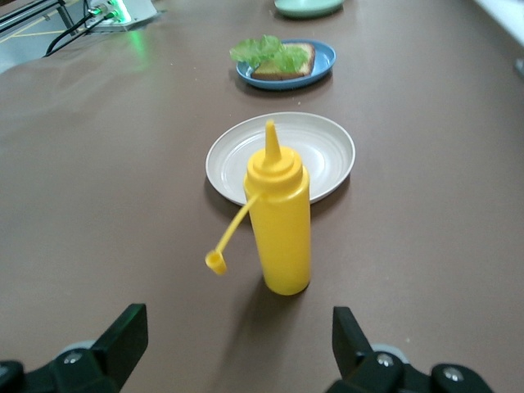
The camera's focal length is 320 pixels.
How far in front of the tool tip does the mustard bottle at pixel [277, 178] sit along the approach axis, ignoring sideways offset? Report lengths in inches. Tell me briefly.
About 1.8 in, forward only.
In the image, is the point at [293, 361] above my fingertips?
No.
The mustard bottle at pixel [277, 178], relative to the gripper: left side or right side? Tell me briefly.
Right!
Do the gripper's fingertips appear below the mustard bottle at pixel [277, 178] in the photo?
Yes.
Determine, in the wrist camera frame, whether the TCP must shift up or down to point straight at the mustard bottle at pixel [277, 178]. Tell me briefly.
Up in the wrist-cam view.
